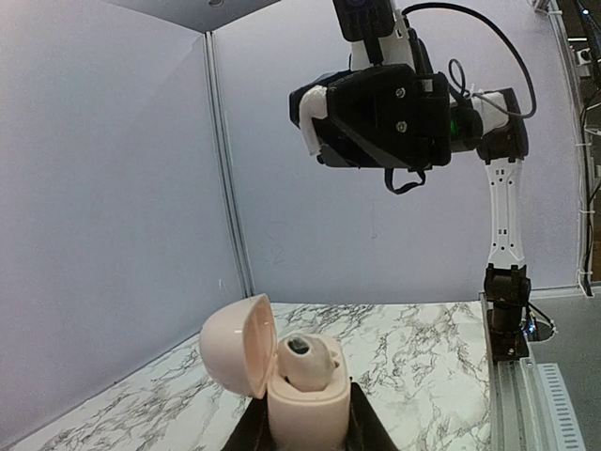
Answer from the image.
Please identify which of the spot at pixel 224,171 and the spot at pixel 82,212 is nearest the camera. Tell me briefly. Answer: Going with the spot at pixel 82,212.
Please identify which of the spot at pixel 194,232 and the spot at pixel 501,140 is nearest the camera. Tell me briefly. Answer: Going with the spot at pixel 501,140.
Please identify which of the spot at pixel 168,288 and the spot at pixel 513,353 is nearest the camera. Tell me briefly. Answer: Going with the spot at pixel 513,353.
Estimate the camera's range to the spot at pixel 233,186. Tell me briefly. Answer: 40.1 in from the camera.
